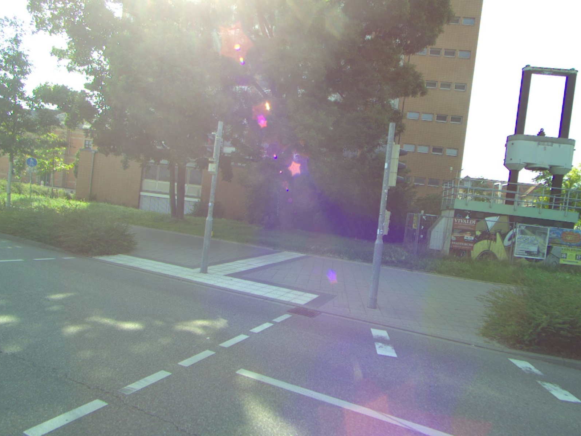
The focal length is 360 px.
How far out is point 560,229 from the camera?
43.9ft

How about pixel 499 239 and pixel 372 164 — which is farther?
pixel 372 164

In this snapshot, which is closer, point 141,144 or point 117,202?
point 141,144

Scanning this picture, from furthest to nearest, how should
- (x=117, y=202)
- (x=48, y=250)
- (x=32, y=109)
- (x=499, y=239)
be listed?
1. (x=117, y=202)
2. (x=499, y=239)
3. (x=32, y=109)
4. (x=48, y=250)

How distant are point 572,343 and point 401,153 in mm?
4091

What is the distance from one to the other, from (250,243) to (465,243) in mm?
8662

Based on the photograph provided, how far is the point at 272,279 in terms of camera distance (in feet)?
28.2

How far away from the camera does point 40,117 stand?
1209cm

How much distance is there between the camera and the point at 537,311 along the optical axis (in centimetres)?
548

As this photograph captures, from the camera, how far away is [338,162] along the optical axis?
16.3m

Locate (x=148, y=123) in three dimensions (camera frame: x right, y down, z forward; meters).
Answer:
(-6.46, -4.13, 16.60)

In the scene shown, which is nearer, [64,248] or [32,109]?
[64,248]

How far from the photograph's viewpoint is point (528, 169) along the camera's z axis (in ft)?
68.2

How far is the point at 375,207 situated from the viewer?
22.6 metres

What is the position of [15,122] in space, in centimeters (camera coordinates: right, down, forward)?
(-905, -301, 1210)

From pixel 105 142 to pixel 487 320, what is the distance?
18.8 m

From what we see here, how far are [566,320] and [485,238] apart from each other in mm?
10478

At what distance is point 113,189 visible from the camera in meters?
32.9

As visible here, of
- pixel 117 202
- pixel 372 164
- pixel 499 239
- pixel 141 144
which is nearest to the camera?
pixel 499 239

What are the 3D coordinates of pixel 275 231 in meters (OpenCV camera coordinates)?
(-0.82, 0.71, 20.13)

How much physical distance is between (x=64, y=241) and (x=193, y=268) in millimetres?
3437

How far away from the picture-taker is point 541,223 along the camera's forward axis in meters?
14.4

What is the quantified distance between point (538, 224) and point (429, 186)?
1095 inches
